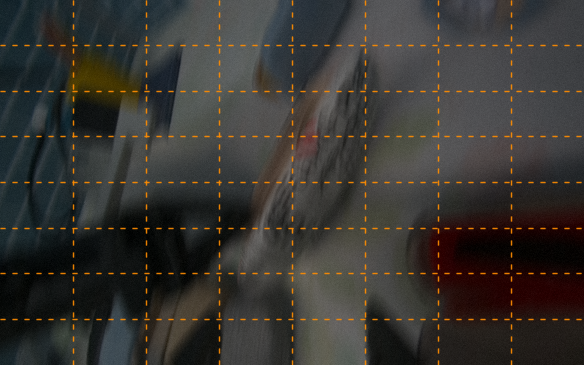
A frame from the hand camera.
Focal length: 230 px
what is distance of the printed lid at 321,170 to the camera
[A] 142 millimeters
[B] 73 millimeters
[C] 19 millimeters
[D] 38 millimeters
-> [A] 142 millimeters
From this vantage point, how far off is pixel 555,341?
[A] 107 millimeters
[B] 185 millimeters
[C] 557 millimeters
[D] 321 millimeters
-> [A] 107 millimeters
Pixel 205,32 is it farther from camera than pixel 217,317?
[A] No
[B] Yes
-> [B] Yes
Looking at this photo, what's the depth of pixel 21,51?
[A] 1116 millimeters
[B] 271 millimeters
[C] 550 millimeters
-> [C] 550 millimeters
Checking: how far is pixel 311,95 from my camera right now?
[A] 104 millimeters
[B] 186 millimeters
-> [B] 186 millimeters
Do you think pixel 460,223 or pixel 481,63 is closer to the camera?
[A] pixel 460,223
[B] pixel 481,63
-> [A] pixel 460,223
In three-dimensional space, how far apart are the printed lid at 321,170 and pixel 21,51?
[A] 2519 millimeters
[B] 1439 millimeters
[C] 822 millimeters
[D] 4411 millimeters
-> [C] 822 millimeters
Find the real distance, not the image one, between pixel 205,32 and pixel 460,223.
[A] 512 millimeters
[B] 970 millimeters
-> [A] 512 millimeters
